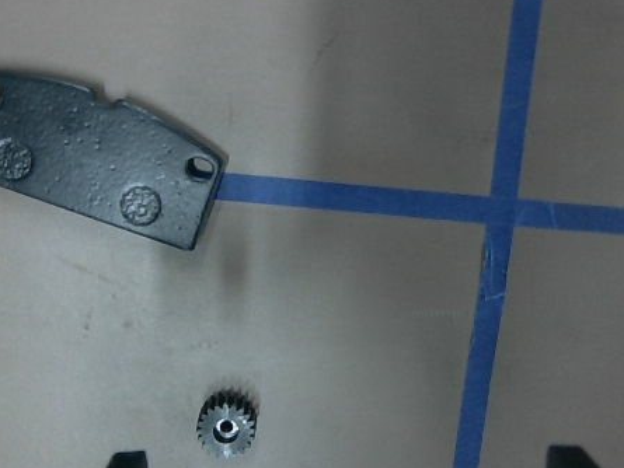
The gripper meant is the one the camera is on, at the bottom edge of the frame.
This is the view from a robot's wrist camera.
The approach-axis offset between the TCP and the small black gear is 3.1 in.
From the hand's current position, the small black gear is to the left.
